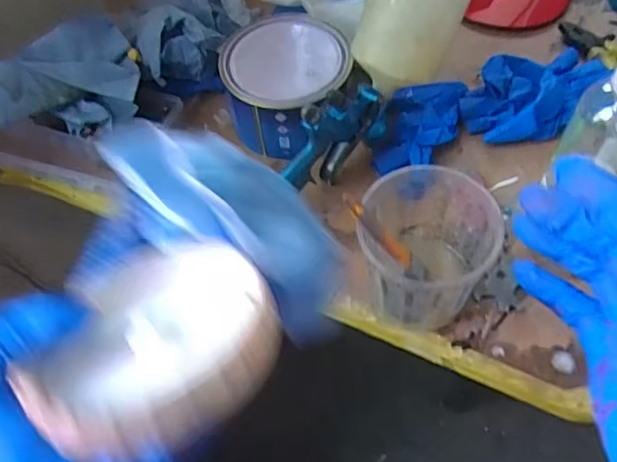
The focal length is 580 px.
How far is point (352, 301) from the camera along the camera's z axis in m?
0.533

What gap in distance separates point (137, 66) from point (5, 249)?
0.937 ft

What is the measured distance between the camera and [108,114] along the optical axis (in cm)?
61.3

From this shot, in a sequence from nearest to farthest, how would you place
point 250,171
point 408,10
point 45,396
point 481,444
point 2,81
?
point 45,396
point 250,171
point 408,10
point 2,81
point 481,444

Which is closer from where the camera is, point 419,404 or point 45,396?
point 45,396

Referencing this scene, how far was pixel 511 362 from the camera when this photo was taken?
49.8 centimetres

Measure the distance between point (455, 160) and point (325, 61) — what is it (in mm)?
172

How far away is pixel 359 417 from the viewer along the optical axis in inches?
48.01

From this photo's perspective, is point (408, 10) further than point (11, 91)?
No

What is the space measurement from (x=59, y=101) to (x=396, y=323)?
406mm

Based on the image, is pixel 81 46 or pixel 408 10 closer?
pixel 408 10

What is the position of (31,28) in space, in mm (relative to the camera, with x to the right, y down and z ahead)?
(-316, -231, 669)

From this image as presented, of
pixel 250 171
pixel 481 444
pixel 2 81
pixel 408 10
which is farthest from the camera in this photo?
pixel 481 444

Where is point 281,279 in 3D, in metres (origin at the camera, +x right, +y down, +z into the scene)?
(-0.012, 0.021, 0.260)

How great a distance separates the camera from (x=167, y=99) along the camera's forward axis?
2.072 feet

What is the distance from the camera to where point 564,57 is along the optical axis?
2.160 feet

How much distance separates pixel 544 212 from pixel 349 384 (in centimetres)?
101.2

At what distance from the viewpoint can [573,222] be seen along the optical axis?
26.2 centimetres

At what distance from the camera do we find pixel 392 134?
619 millimetres

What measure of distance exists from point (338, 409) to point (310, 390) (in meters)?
0.076

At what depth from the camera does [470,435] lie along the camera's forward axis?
3.991 feet

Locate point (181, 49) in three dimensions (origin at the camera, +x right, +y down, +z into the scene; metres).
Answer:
(-0.134, -0.191, 0.615)

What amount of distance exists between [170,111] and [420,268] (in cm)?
31.5
